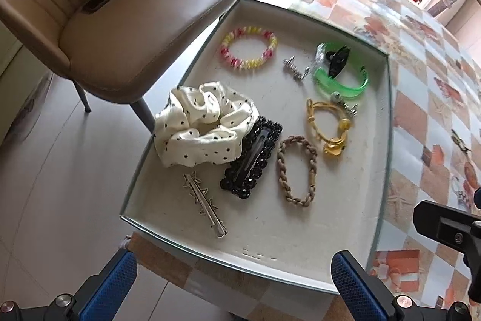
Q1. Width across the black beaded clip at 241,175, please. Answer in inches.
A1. Just about 1.0 inches.

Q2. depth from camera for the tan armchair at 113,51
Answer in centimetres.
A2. Looks like 38.1 centimetres.

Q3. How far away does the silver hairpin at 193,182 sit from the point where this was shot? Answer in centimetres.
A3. I'd say 19.8 centimetres.

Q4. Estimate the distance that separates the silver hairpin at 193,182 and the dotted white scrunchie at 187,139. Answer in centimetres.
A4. Just about 4.8 centimetres.

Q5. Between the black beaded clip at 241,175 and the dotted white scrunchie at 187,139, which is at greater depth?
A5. The black beaded clip lies farther out.

